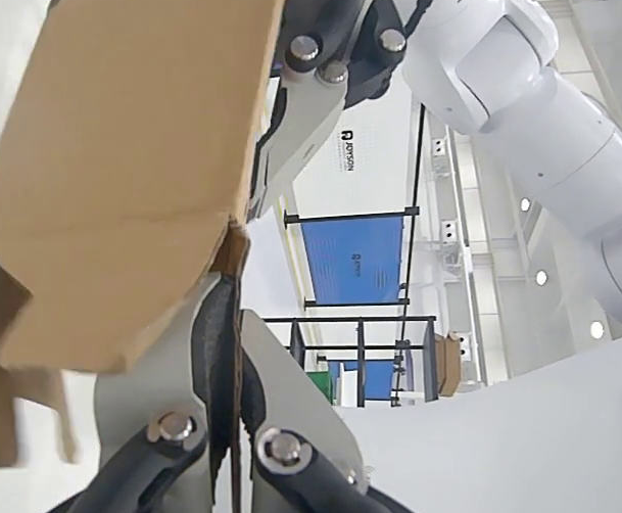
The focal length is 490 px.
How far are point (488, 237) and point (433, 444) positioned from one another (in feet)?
18.573

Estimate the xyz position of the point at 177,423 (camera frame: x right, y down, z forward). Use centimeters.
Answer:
(-2.4, 3.0, 8.3)

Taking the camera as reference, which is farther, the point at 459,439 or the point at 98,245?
the point at 459,439

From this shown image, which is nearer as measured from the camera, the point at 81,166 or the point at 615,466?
the point at 81,166

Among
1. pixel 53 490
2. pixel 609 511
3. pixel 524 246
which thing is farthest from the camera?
pixel 524 246

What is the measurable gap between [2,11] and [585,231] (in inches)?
20.99

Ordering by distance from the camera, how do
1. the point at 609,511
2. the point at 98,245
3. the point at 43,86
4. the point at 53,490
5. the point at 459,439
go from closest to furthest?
the point at 98,245 → the point at 43,86 → the point at 53,490 → the point at 609,511 → the point at 459,439

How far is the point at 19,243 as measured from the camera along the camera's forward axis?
0.317ft

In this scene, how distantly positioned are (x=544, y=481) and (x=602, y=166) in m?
0.286

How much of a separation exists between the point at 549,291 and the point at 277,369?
5.755 meters

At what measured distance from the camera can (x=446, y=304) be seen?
5391 mm

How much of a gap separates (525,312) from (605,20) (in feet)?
9.773

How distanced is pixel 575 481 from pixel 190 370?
381mm

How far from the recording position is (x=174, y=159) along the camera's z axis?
9.7cm

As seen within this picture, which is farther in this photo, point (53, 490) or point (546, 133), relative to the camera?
point (546, 133)

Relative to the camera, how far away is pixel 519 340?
5.226 meters

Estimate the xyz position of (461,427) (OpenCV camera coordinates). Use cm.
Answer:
(13.9, 15.8, 45.8)

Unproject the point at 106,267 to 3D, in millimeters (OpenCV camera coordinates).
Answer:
(-38, 2, 88)

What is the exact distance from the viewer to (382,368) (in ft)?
11.430

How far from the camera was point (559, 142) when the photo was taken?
1.559ft

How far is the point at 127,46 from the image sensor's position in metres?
0.120

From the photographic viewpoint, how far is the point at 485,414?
1.503ft

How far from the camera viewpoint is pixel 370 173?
3791 mm
